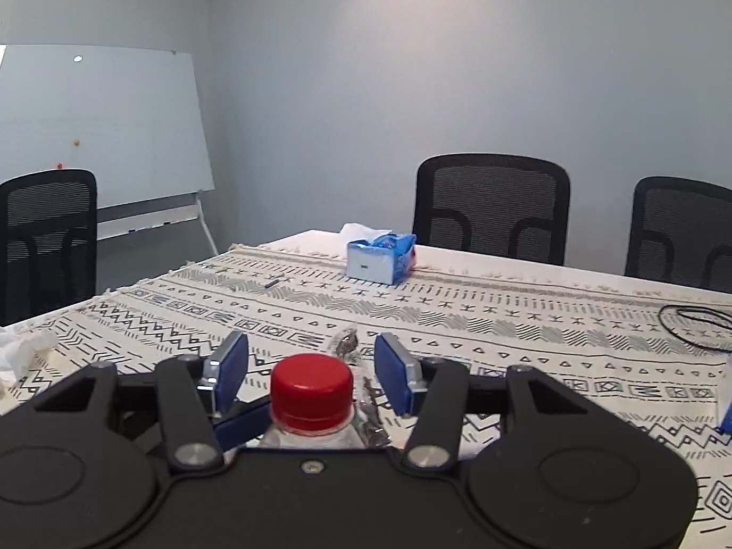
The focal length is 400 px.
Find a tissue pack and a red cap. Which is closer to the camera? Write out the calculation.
Tissue pack: at (387, 257), depth ≈ 77.0 cm
Red cap: at (310, 385), depth ≈ 11.5 cm
Compare the depths: 11.5 < 77.0
Closer: red cap
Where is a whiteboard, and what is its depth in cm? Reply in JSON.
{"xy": [118, 114], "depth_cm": 188.6}
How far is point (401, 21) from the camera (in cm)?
172.0
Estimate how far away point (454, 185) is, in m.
1.106
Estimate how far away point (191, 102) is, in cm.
226.8
